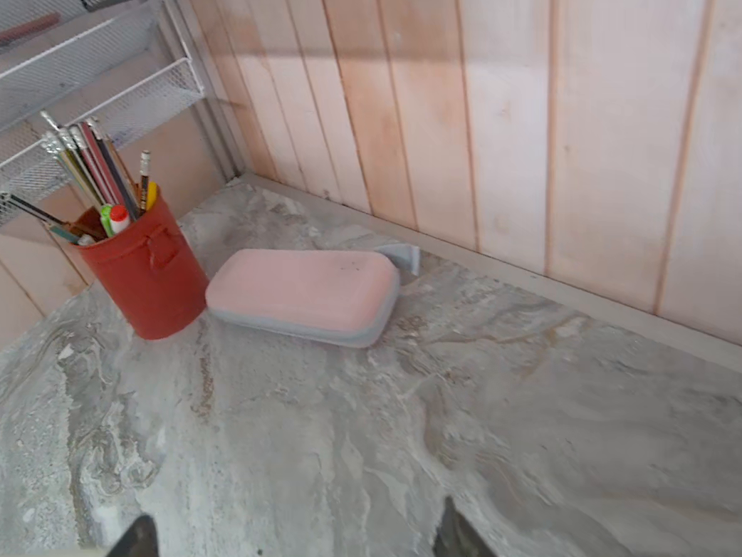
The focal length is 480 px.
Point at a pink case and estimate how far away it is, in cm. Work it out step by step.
Location: (321, 295)
Edge pixels: (293, 334), (310, 251)
Size in the image = √((310 - 293)² + (334 - 251)²) = 85 px
Physical size ≈ 7.2 cm
Distance from the camera = focal length · physical size / size in the image = 480 · 7.2 / 85 = 40.7 cm
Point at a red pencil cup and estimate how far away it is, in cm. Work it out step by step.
Location: (145, 265)
Edge pixels: (124, 230), (186, 326)
Size in the image = √((186 - 124)² + (326 - 230)²) = 114 px
Physical size ≈ 10.9 cm
Distance from the camera = focal length · physical size / size in the image = 480 · 10.9 / 114 = 45.9 cm
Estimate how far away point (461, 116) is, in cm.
37.6
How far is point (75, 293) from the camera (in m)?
0.671
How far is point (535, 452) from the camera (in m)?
0.274
